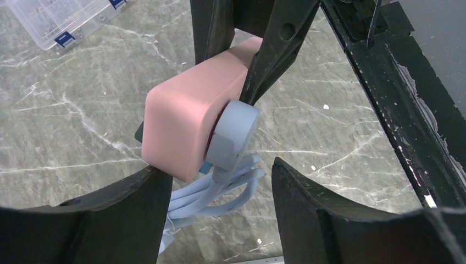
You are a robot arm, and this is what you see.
Q: i need the depth for the pink socket strip at 187,102
Use centimeters. Roughly is fine. Answer in a sentence.
A: The camera is 9 cm from the pink socket strip at 187,102.
Q: Is the gripper currently to the right of the pink socket strip at 187,102, so that it must move left? Yes or no?
A: yes
